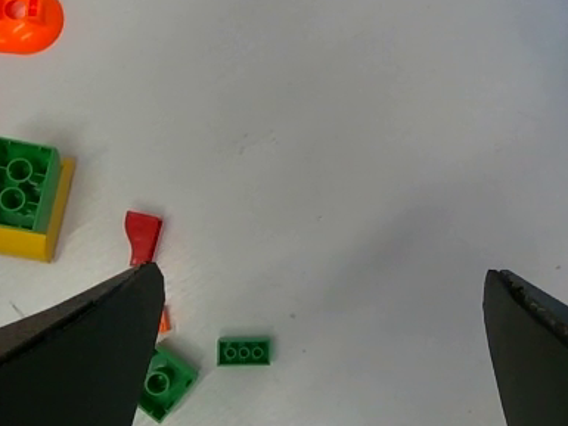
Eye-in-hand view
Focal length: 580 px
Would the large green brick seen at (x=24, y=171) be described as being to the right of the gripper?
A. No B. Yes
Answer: A.
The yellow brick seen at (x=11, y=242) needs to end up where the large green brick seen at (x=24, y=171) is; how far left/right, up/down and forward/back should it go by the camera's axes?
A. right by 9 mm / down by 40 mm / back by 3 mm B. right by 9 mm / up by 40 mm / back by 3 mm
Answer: B.
